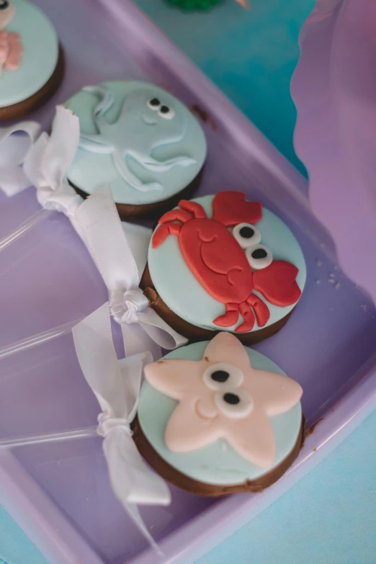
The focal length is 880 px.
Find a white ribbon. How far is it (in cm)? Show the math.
Position in the image: (119, 413)
Opposite edges: (94, 312), (156, 547)
Apparent size = √((156 - 94)² + (547 - 312)²) = 243 px
Actual size ≈ 7.3 cm
Distance from the camera = focal length × actual size / apparent size = 880 × 7.3 / 243 = 26.4 cm
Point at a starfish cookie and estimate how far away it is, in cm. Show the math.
Position in the image: (224, 400)
Opposite edges: (145, 374), (287, 410)
Apparent size = √((287 - 145)² + (410 - 374)²) = 146 px
Actual size ≈ 4.4 cm
Distance from the camera = focal length × actual size / apparent size = 880 × 4.4 / 146 = 26.5 cm
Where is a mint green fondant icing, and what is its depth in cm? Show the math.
Position in the image: (219, 451)
Opposite edges: (138, 413), (292, 448)
Apparent size = √((292 - 138)² + (448 - 413)²) = 158 px
Actual size ≈ 4.6 cm
Distance from the camera = focal length × actual size / apparent size = 880 × 4.6 / 158 = 25.6 cm
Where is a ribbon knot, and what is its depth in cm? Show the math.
Position in the image: (130, 307)
Opposite edges: (117, 322), (142, 291)
Apparent size = √((142 - 117)² + (322 - 291)²) = 40 px
Actual size ≈ 1.3 cm
Distance from the camera = focal length × actual size / apparent size = 880 × 1.3 / 40 = 28.6 cm
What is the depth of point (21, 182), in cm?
30.8
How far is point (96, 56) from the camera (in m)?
0.348
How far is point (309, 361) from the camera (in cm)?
29.8
